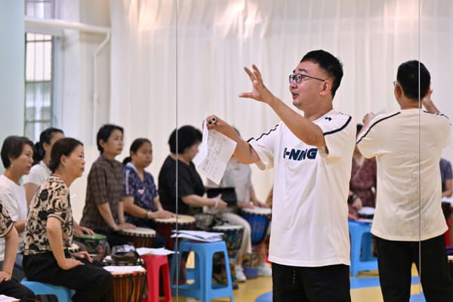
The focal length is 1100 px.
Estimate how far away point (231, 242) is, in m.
7.337
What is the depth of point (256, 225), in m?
7.401
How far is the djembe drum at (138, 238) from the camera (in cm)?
720.9
